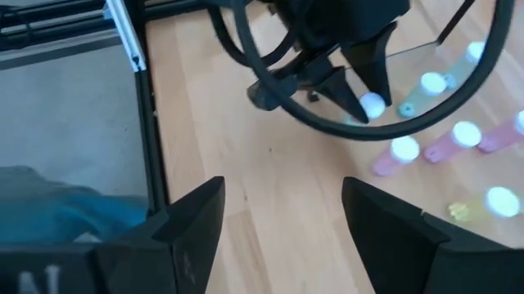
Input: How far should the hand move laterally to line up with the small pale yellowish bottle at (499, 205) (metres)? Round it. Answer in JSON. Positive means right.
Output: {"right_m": 0.20}
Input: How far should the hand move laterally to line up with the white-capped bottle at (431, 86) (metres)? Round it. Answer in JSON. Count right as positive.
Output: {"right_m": 0.17}
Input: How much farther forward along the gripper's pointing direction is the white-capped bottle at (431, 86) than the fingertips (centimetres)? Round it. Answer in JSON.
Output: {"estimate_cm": 19}
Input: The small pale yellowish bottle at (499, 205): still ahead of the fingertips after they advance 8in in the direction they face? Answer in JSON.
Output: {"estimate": false}
